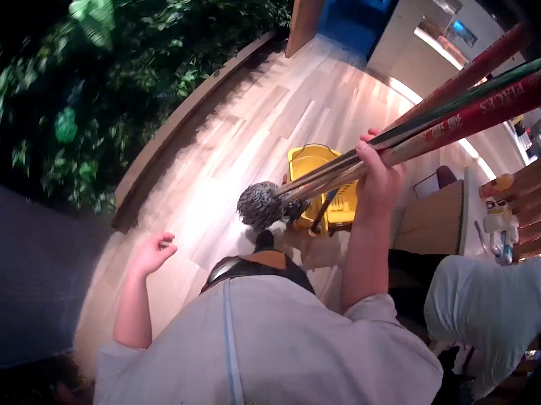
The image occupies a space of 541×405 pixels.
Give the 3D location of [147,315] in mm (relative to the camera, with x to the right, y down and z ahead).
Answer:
(-281, 263, 365)

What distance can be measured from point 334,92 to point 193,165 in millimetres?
1692

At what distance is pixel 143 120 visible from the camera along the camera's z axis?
3.080ft

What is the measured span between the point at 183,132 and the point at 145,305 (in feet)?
5.020

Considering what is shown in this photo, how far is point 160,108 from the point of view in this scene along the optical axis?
3.311ft

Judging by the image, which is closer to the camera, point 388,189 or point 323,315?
point 323,315

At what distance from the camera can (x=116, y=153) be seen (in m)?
0.856

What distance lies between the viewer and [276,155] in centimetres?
169.3

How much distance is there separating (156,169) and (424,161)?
266.1cm

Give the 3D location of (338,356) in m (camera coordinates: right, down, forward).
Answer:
(0.072, 0.159, 0.162)

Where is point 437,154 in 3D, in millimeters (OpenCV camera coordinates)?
(2145, -611, 1975)

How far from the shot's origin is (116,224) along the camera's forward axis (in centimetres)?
127.7

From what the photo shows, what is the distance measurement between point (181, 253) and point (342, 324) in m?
1.360

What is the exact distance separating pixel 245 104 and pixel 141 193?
4.127 feet

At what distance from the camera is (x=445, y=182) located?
1322 mm

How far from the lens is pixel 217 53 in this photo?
1.155m

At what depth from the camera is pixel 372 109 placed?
1.905m

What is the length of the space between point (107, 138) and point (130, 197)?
69.1 centimetres

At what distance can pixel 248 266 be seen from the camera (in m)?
0.545
